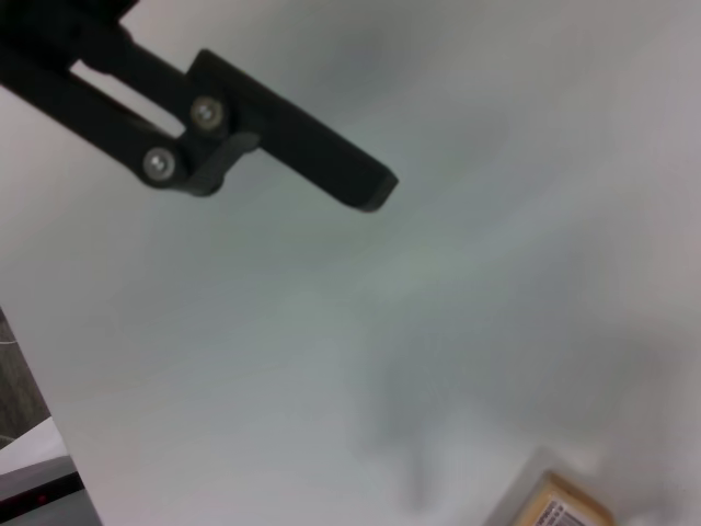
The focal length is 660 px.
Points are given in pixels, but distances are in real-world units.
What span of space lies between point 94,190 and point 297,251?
86 mm

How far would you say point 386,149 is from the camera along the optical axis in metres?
0.22

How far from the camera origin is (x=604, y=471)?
19.6 cm

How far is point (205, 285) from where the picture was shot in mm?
237

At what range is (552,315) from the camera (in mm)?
201

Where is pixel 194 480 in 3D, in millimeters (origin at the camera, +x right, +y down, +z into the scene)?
(-58, 77, 238)

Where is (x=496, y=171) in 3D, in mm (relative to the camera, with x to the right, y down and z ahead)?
(43, -29, 206)

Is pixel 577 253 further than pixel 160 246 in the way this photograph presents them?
No

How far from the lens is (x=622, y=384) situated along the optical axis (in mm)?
195

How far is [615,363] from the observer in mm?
196

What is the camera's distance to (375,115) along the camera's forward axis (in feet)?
0.72

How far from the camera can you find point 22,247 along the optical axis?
0.859 ft

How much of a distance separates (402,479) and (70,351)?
0.14m

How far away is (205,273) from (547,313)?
0.12 meters

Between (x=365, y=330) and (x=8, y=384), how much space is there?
106.6cm

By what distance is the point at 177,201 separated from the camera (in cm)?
24.1

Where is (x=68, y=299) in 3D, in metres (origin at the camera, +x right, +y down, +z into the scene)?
(-0.110, 0.013, 0.255)

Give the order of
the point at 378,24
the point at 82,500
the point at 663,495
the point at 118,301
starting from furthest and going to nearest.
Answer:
the point at 82,500, the point at 118,301, the point at 378,24, the point at 663,495

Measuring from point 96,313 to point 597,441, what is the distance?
18.0 centimetres

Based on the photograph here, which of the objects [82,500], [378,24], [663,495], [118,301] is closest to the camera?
[663,495]

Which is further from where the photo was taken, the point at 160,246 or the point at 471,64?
the point at 160,246

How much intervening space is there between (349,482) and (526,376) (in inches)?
2.68
